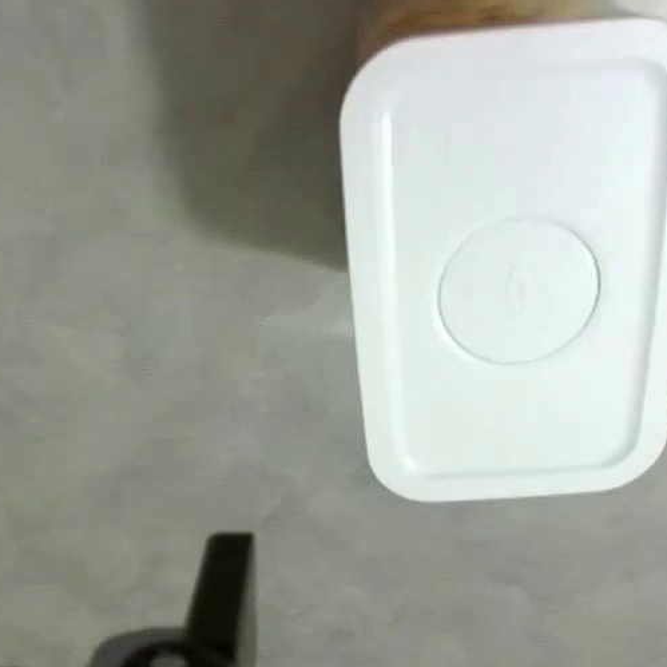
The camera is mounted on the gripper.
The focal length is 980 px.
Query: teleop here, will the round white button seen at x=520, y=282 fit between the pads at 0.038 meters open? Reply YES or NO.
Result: NO
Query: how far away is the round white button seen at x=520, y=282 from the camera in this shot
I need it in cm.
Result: 30.6 centimeters
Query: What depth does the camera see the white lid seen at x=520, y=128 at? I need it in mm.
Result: 277 millimeters
